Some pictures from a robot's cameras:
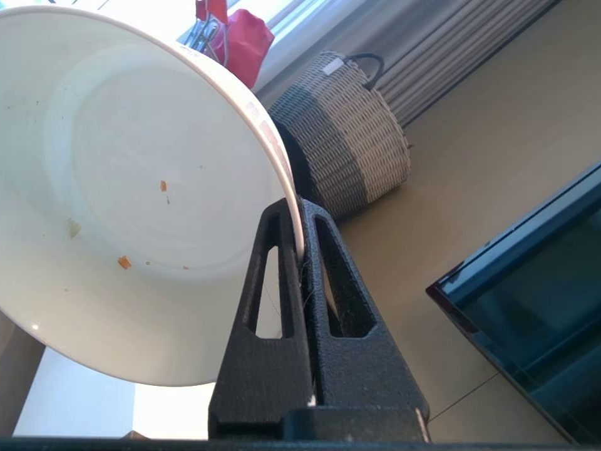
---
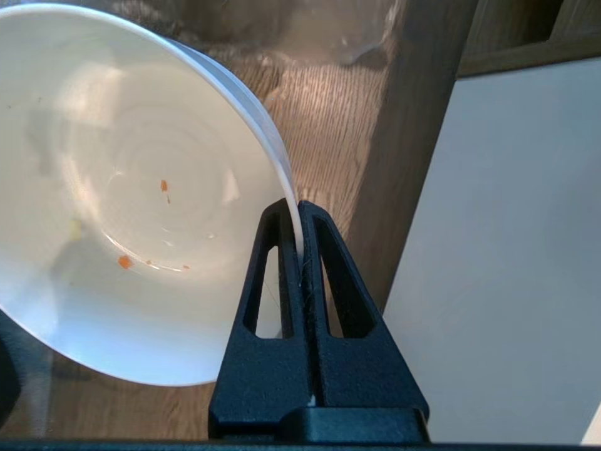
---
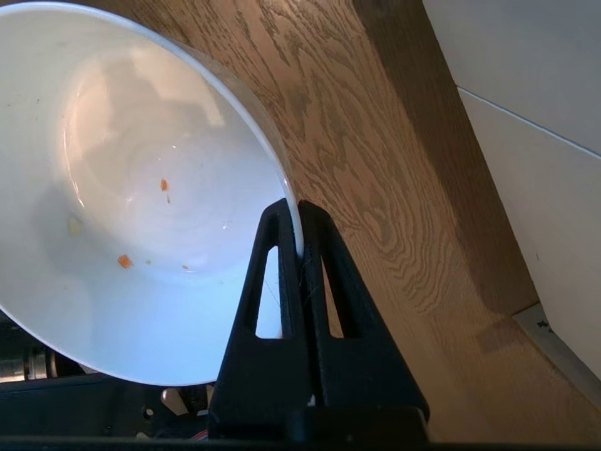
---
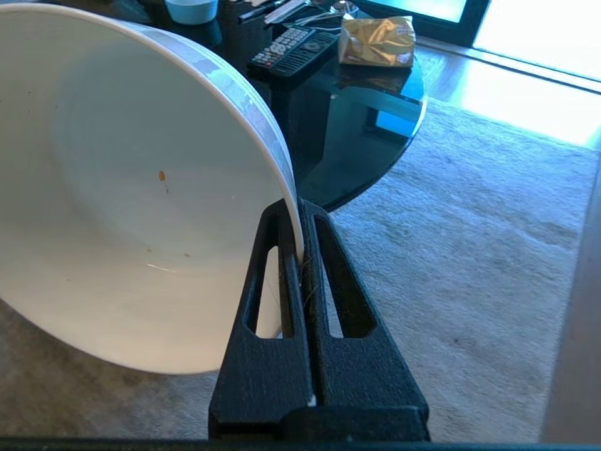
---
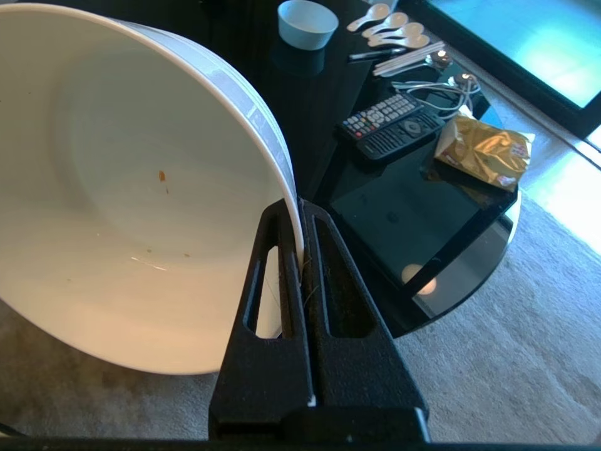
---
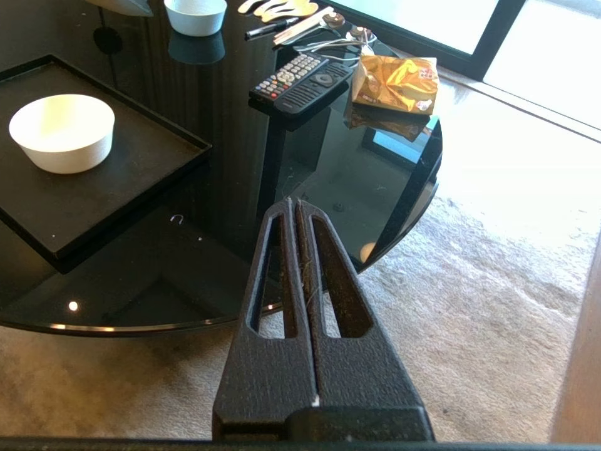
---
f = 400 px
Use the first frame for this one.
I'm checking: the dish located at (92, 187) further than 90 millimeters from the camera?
yes
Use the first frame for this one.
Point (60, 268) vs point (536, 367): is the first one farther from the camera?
no
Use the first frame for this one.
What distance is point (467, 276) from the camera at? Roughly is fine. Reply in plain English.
About 762 millimeters.
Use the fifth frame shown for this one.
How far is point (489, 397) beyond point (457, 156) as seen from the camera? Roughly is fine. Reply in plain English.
It's 277 millimeters deeper.
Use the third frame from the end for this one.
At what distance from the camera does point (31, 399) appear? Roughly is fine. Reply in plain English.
It's about 734 millimeters away.
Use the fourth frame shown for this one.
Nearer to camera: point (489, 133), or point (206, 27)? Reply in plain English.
Point (206, 27), by the look of it.
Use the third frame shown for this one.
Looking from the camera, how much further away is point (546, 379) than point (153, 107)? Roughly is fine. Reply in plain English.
1036 millimeters.
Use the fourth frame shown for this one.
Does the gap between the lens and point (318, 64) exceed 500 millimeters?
yes
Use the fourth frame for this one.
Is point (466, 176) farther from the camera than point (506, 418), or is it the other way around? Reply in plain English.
Point (466, 176) is more distant.
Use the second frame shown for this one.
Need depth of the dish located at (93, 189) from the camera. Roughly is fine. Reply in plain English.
Close to 180 millimeters.
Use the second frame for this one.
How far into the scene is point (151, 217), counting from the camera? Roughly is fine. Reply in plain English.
Estimated at 188 millimeters.
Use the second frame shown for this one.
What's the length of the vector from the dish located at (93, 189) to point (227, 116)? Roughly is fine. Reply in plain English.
They're about 76 millimeters apart.
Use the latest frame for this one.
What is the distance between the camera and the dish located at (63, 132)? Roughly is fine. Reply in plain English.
I'd estimate 527 millimeters.
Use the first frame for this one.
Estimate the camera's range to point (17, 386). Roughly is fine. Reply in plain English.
Around 694 millimeters.
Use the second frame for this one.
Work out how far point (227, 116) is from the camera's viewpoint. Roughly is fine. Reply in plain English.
Its depth is about 157 millimeters.
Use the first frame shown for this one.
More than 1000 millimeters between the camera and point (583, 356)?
no
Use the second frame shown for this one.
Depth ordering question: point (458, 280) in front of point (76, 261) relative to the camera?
no
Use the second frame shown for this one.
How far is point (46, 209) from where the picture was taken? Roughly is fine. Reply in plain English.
That's 170 millimeters.
